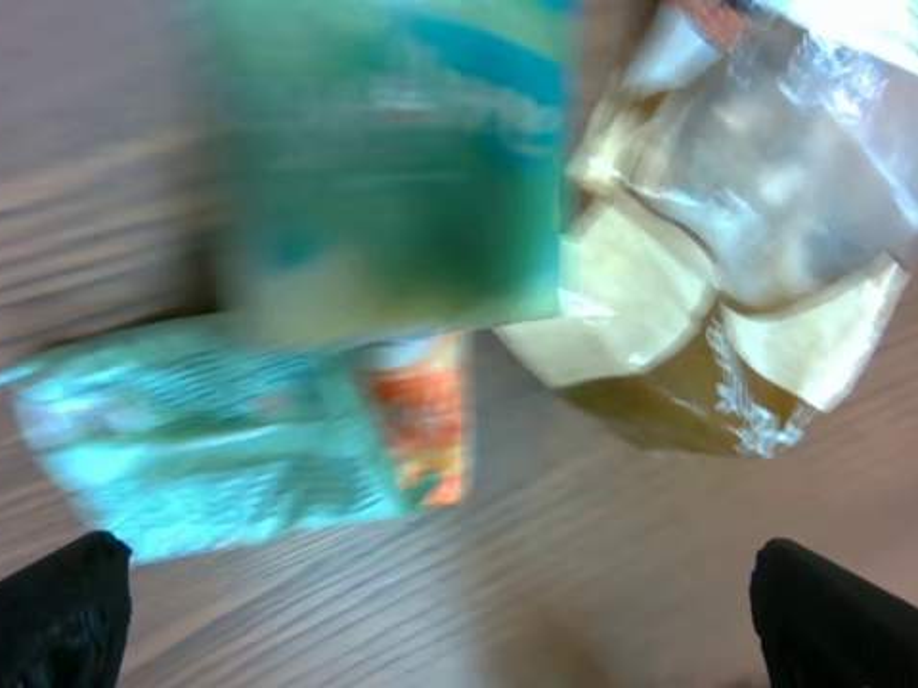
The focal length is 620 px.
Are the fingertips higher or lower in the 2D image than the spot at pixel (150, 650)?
Higher.
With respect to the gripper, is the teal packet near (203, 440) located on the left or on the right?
Left.
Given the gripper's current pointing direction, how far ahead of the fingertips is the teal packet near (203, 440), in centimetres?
9.7 cm.
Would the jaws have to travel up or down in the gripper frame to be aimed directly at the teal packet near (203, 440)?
Down.
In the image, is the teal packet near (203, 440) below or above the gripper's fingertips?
Above.
